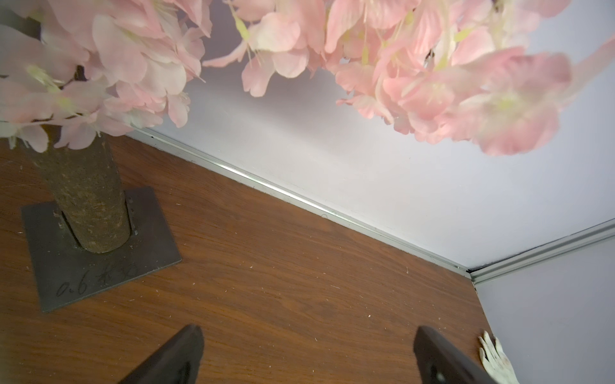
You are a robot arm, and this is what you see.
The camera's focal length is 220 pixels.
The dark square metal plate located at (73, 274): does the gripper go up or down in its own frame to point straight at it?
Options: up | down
down
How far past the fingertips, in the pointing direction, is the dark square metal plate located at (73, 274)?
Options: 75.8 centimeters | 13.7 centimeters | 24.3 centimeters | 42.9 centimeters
13.7 centimeters
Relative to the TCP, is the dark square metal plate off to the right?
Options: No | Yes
No
